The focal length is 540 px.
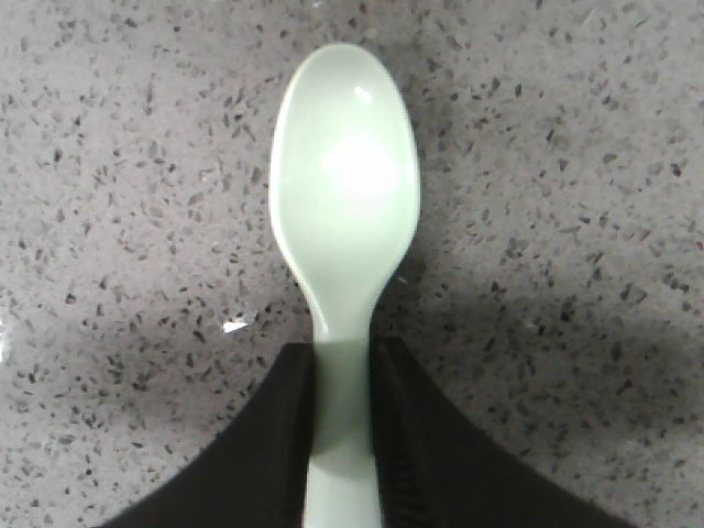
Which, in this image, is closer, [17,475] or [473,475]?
[473,475]

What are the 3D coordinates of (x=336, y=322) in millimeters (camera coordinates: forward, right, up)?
(114, -1, -17)

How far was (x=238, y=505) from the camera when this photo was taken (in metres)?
0.062

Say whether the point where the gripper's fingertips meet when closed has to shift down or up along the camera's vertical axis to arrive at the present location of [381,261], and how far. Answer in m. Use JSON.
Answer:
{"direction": "up", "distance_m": 0.026}

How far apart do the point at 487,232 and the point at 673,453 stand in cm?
6.6

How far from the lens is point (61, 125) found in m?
0.133

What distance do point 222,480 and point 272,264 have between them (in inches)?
2.62

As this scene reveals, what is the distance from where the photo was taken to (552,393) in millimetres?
128

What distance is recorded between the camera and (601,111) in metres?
0.124

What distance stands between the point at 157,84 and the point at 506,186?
0.281ft

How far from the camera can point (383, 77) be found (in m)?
0.112

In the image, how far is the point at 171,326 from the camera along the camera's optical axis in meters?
0.134

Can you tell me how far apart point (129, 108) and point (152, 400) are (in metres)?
0.072

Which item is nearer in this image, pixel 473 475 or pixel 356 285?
pixel 473 475

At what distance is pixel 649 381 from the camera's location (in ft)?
0.413

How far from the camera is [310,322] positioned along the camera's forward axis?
5.12 inches

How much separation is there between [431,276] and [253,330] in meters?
0.045

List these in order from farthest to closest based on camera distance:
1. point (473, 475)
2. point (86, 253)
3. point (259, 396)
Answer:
point (86, 253), point (259, 396), point (473, 475)

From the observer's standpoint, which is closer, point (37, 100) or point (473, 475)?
point (473, 475)

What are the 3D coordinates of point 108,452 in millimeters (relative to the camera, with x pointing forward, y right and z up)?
(137, -58, -53)

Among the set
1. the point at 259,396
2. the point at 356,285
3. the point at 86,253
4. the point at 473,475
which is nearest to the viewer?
the point at 473,475

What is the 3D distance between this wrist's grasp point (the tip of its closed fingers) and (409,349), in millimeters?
19

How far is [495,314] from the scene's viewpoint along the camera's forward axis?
0.419 feet

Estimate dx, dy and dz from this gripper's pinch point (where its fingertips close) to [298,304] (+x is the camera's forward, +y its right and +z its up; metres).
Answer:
(0.010, -0.010, 0.015)

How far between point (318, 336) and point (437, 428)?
0.040m

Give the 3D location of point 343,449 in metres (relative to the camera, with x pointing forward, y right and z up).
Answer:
(0.116, 0.001, -0.044)

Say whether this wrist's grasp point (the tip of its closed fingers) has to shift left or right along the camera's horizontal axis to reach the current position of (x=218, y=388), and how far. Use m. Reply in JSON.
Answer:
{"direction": "left", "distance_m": 0.030}
